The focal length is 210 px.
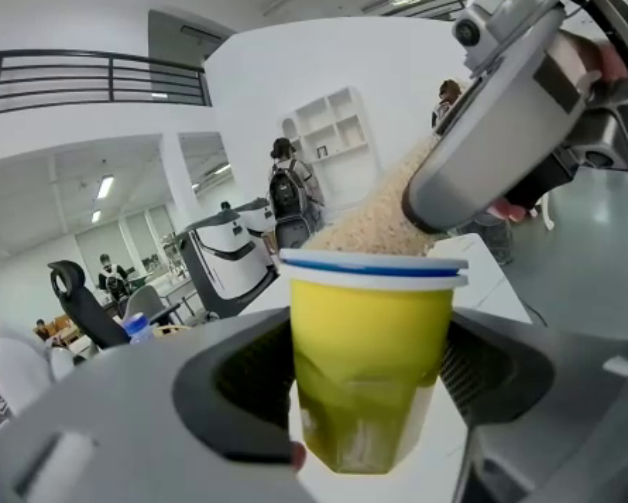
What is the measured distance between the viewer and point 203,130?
2812 mm

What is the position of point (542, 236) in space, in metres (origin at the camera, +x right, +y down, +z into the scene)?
(2.021, -0.019, 1.248)

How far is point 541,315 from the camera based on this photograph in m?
0.807

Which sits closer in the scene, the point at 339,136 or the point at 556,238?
the point at 556,238

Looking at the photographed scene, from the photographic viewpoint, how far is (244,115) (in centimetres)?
264.5

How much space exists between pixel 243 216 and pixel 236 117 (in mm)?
1529

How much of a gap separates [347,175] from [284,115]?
1029mm

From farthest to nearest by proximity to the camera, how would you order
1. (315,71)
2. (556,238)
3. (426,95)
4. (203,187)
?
(203,187)
(315,71)
(426,95)
(556,238)

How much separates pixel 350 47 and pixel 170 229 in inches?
306.09

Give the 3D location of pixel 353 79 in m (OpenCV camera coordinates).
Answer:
(0.348, -1.831, 1.795)

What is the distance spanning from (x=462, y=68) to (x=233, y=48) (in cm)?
316.5

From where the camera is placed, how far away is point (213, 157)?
16.235 feet

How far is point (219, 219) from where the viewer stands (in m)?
2.103

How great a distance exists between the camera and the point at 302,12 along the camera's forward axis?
12.451 ft

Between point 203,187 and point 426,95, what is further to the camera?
point 203,187

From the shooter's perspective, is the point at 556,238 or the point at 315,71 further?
the point at 315,71

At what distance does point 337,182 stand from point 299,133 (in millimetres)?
721

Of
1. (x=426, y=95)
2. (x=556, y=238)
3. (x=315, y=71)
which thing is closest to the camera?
(x=556, y=238)

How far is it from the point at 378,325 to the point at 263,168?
10.188ft

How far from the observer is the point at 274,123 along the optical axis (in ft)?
8.115

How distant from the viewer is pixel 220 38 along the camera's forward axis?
3915 mm

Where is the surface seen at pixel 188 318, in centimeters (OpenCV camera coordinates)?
(-162.9, 89.9, 271.3)

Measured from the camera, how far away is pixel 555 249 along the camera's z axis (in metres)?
1.058
